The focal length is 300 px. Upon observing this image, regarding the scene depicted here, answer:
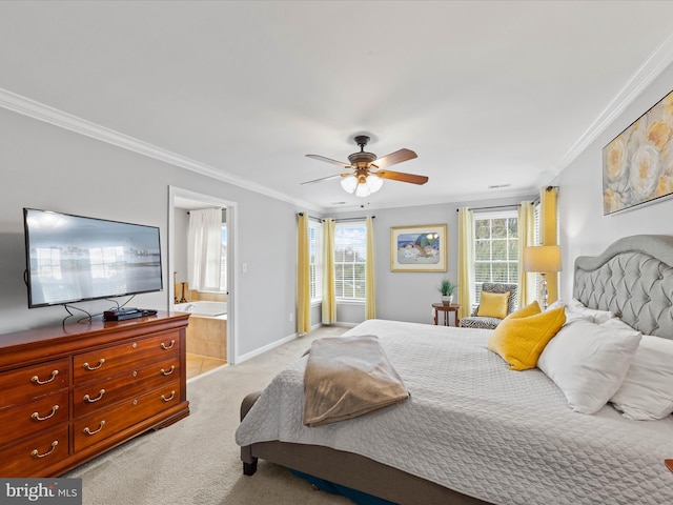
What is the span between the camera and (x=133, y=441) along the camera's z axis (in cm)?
229

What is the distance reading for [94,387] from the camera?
2.03 m

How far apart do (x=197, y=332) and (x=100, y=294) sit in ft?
7.20

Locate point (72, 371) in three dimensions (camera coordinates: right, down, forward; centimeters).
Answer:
(-169, 76, 191)

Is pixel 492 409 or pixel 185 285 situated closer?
pixel 492 409

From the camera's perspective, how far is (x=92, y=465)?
2.02 metres

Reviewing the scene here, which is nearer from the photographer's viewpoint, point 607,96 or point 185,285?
point 607,96

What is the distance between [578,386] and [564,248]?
8.31 ft

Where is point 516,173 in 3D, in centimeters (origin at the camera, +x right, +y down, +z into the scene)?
(235, -103, 388)

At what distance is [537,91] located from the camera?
78.9 inches

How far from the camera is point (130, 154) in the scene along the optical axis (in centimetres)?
282

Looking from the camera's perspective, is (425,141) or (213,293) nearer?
(425,141)

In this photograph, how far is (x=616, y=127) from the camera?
7.26 ft

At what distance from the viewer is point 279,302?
16.2 feet

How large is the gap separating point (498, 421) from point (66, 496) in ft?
7.83

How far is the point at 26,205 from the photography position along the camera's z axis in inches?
84.3

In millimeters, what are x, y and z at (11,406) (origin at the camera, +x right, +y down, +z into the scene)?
(-1789, 847, 1642)

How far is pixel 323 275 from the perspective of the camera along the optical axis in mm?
6152

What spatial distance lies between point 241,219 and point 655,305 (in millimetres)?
4034

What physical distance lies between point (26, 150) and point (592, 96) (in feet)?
13.2

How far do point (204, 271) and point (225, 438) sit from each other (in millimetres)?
3944

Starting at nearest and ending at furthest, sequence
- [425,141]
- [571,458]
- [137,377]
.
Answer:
1. [571,458]
2. [137,377]
3. [425,141]

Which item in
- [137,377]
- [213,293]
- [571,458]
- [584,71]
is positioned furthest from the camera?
[213,293]
